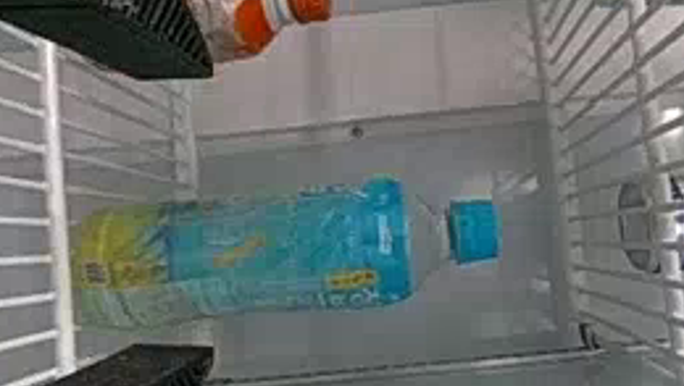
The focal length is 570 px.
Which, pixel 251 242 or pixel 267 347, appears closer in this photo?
pixel 251 242

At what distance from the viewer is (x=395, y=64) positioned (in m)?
0.445

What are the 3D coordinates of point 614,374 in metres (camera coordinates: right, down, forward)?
(0.163, 0.109, 0.323)

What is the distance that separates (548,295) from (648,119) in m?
0.197

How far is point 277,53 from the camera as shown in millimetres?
461

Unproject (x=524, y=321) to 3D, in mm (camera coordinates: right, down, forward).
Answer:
(137, 97, 413)

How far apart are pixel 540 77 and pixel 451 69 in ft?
0.224

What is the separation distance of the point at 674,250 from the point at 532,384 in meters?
0.134

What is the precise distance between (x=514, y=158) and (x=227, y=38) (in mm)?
236

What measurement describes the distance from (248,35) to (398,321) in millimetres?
236

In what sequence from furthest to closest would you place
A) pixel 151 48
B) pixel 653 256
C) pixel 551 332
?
pixel 551 332 > pixel 653 256 > pixel 151 48

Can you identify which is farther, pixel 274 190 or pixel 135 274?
pixel 274 190

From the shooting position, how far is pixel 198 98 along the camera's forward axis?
466 mm

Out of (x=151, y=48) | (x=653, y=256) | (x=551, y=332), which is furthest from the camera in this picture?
(x=551, y=332)

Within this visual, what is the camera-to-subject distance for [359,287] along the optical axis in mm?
267

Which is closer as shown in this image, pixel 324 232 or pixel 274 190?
pixel 324 232

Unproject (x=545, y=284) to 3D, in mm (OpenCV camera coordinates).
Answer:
(154, 70, 414)

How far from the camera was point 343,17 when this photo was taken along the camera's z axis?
0.456 metres

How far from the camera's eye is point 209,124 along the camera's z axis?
0.463 meters

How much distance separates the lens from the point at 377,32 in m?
0.449

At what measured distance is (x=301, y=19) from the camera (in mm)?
307

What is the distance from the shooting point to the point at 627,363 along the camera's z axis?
0.337m

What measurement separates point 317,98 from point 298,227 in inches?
8.15
